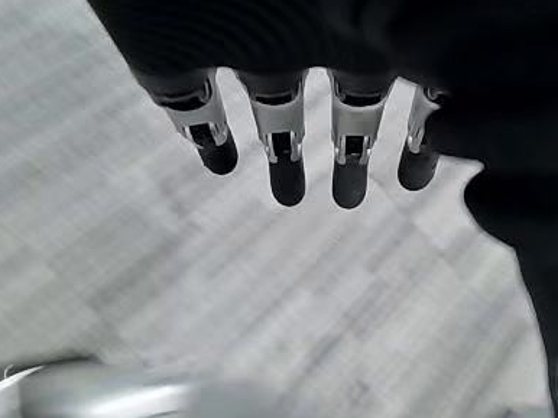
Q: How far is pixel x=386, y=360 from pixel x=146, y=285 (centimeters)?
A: 35.5 cm or so.
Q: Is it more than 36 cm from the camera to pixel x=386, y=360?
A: Yes
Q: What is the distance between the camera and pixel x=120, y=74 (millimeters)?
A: About 651 mm.
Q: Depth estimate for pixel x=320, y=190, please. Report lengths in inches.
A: Maybe 27.0 in.
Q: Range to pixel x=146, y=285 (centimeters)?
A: Depth: 58.0 cm.
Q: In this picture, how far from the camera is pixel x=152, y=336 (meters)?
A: Its depth is about 0.563 m.
